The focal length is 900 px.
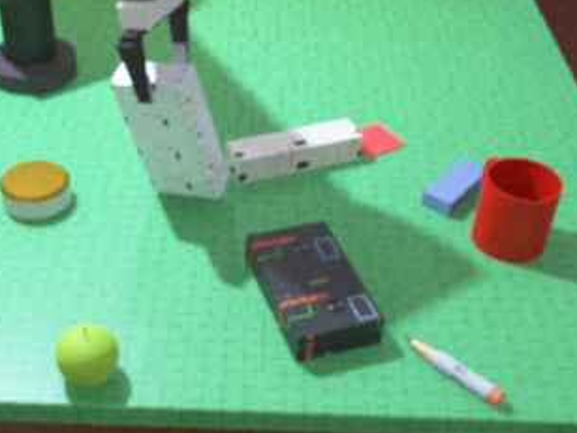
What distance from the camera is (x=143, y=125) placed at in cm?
103.6

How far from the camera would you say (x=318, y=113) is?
1.304 meters

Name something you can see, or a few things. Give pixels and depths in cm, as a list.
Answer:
- mug (512,219): 103.3 cm
- tile (378,140): 125.4 cm
- box (312,290): 95.9 cm

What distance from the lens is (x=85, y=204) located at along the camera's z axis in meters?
1.110

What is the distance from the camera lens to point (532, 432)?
2.949ft

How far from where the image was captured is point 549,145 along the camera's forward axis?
1.274 meters

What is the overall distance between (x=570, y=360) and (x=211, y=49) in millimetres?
761

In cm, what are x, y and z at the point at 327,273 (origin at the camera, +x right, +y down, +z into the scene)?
(4.3, 6.2, 98.1)

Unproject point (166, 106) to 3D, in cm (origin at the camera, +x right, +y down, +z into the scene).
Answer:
(-13.6, -12.2, 99.9)

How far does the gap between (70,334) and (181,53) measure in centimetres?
36.8

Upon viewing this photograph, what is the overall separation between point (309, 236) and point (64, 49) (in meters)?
0.545

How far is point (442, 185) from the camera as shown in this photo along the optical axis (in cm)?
114.7

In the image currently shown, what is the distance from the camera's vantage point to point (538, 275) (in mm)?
1057

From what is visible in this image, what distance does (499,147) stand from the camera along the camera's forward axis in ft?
4.142
